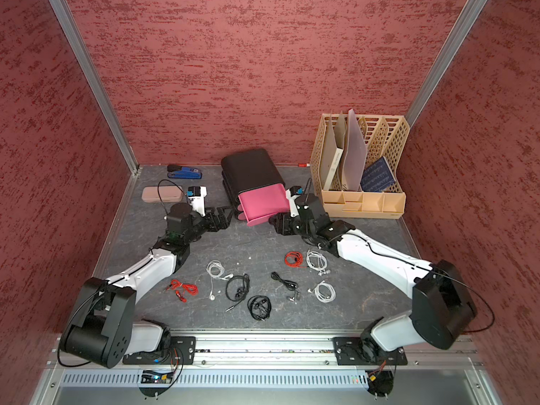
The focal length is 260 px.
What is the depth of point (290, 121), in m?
1.076
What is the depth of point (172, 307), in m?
0.835
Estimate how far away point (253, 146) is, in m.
1.174
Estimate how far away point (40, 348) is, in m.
0.710
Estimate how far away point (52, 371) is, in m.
0.725
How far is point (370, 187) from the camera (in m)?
1.056
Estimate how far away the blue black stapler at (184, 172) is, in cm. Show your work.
Edges: (166, 170), (202, 173)
Actual size ≈ 15.6 cm
Size in pixels = √((202 − 166)² + (173 − 170)²) = 36 px
Distance = focal length × actual size / size in pixels = 260 × 15.6 / 36 = 112.7 cm
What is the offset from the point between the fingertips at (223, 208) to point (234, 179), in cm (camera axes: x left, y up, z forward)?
-3.1, 9.9, 10.7
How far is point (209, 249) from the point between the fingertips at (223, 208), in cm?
20.1
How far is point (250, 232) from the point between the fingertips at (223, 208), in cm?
20.2
